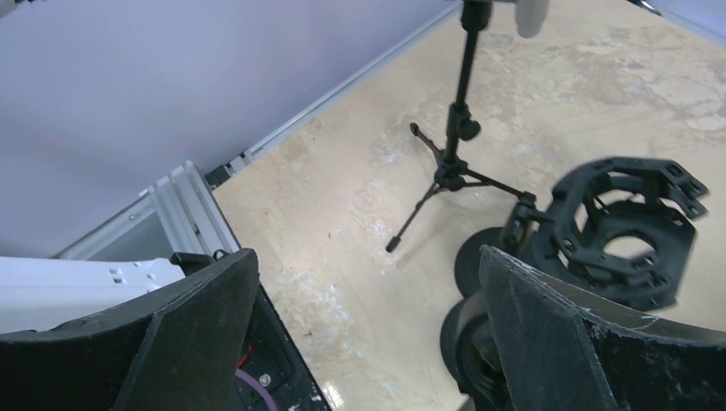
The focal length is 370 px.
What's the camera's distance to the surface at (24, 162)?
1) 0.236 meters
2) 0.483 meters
2) 0.483 meters
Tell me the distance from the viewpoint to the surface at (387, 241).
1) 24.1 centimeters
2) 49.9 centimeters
2) 49.9 centimeters
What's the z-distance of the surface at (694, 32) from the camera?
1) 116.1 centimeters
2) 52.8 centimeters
2) 52.8 centimeters
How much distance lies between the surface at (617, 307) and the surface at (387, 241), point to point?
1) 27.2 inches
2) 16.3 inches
2) 16.3 inches
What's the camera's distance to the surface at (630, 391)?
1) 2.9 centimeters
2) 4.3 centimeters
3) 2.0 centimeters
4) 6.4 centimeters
4) 6.4 centimeters
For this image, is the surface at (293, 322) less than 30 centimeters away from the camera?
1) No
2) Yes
1) No
